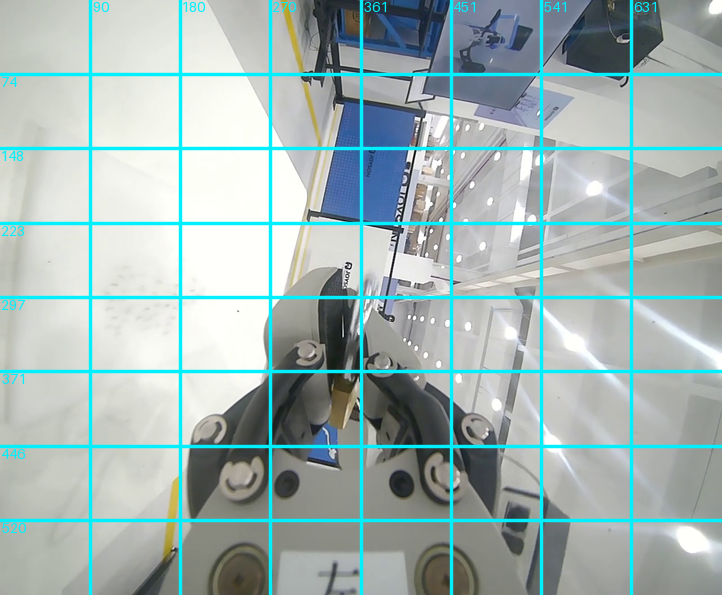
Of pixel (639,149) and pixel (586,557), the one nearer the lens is pixel (639,149).
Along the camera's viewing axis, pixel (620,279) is 5.5 metres out.
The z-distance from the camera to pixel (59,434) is 0.2 metres.
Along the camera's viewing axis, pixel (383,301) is 3.4 metres out.
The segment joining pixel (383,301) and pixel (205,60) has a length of 3.2 metres.
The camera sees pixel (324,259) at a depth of 3.4 metres.
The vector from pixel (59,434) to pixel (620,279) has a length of 8.1 metres.
